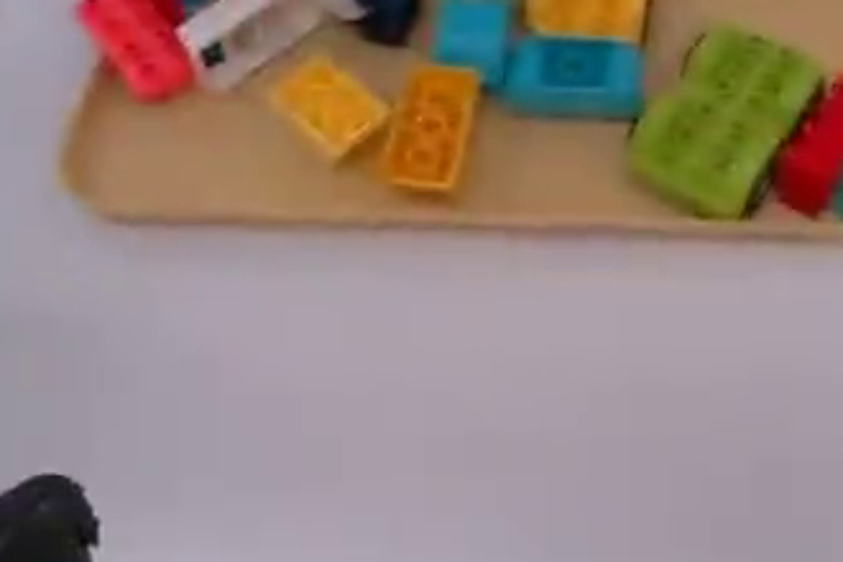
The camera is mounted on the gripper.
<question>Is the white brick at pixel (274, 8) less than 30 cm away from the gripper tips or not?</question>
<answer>no</answer>
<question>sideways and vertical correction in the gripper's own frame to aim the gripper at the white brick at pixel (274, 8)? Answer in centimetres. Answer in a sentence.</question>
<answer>The in-plane displacement from the gripper axis to the white brick at pixel (274, 8) amounts to 13.2 cm left and 6.9 cm down.</answer>
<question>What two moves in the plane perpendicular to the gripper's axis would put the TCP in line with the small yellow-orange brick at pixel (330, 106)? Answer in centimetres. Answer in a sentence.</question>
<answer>The alignment correction needed for the small yellow-orange brick at pixel (330, 106) in gripper coordinates is 10.0 cm left and 10.0 cm down.</answer>
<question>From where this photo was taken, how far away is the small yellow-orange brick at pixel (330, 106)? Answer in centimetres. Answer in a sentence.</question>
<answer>I'd estimate 44.5 cm.</answer>
